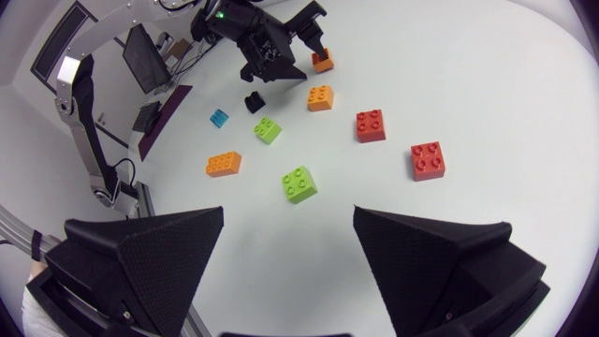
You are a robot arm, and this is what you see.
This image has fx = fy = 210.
### Is the green brick @ column 300, row 190 narrow enough to be grasped by fingers that can open only to 6 cm?
[A] No [B] Yes
B

### Relative to the green brick @ column 300, row 190, where is the small orange brick @ column 223, row 163 along the camera's left/right, up/down and forward/back axes?
[A] left 12 cm, up 3 cm and forward 10 cm [B] right 12 cm, down 3 cm and forward 10 cm [C] left 12 cm, down 3 cm and forward 10 cm [D] right 12 cm, up 3 cm and forward 10 cm
A

